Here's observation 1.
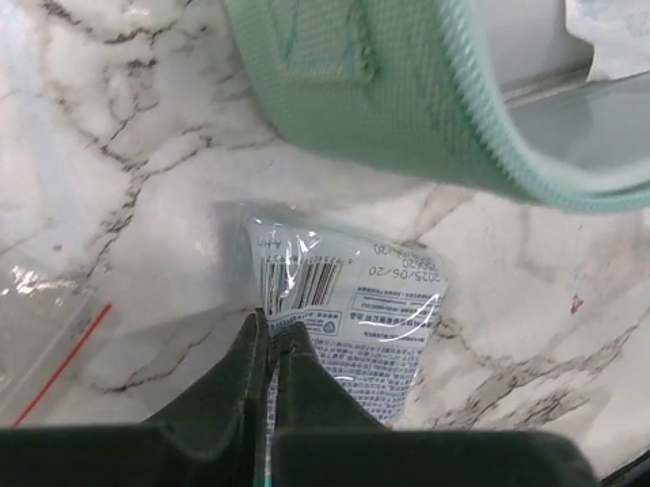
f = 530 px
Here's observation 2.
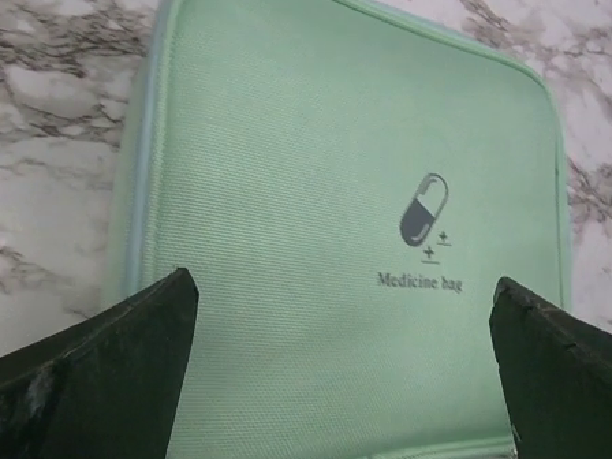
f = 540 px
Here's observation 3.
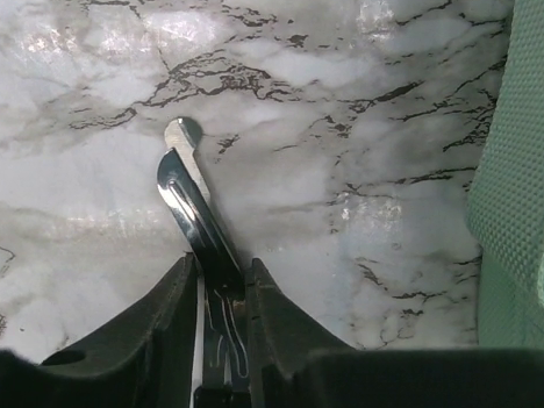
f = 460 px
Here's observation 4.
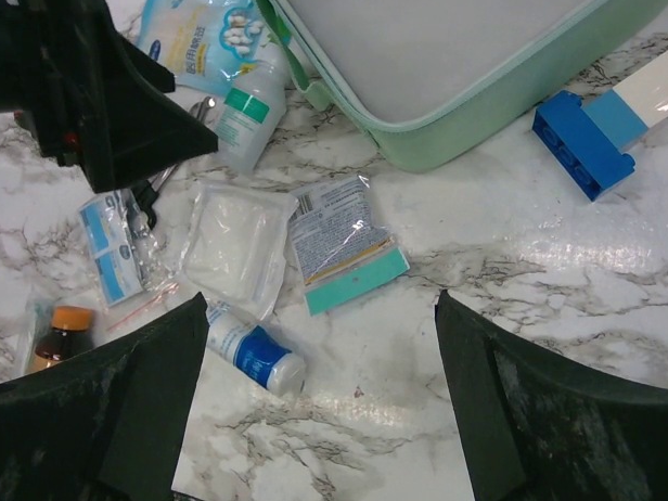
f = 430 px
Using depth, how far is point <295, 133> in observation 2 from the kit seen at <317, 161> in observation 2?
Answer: 0.015 meters
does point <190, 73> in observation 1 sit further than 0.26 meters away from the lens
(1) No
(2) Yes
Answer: (1)
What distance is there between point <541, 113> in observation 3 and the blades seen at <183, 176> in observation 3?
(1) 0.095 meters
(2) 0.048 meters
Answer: (1)
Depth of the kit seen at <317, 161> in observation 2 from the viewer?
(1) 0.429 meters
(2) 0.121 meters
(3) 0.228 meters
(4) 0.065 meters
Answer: (3)
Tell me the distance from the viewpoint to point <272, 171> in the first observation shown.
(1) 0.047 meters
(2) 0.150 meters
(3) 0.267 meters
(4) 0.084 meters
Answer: (2)
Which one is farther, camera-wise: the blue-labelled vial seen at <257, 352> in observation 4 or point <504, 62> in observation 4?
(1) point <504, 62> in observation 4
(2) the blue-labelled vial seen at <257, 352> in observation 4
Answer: (2)
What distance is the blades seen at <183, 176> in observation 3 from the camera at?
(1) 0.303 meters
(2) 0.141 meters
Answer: (2)
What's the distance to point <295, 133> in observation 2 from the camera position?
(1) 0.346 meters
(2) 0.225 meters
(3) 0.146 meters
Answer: (2)
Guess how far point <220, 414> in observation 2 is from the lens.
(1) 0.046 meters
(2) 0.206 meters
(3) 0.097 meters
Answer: (2)
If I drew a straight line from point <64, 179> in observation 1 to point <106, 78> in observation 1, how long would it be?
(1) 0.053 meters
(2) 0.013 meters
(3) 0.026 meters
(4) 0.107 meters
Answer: (3)
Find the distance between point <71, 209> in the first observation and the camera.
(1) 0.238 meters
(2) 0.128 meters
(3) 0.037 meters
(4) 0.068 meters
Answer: (2)
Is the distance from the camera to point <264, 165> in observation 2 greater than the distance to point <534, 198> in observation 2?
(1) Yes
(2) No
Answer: (2)
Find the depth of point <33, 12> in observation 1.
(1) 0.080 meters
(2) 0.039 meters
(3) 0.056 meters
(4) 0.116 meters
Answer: (4)
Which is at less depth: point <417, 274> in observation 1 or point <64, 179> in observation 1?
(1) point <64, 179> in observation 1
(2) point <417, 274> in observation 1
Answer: (1)
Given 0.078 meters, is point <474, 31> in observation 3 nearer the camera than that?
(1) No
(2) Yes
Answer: (1)
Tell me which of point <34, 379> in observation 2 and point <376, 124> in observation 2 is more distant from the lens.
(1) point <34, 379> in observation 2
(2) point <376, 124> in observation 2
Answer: (2)
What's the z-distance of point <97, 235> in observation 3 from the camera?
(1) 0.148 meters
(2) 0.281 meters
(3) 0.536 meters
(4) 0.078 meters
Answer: (1)
